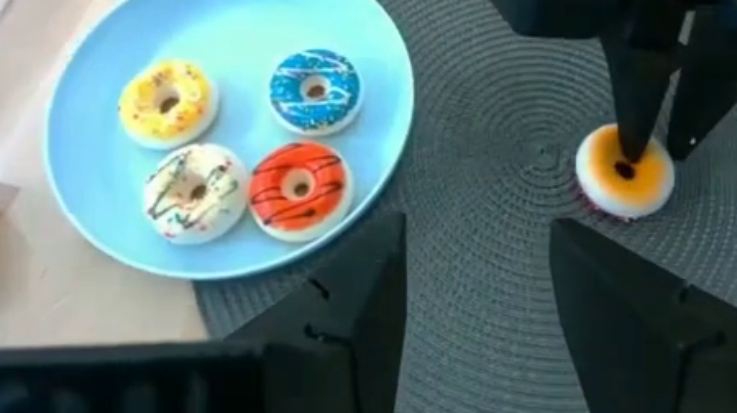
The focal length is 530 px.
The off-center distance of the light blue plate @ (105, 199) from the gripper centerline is 0.171 metres to the left.
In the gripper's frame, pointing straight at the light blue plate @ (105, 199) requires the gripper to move down.
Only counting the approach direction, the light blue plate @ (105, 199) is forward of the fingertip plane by 0.134 metres.
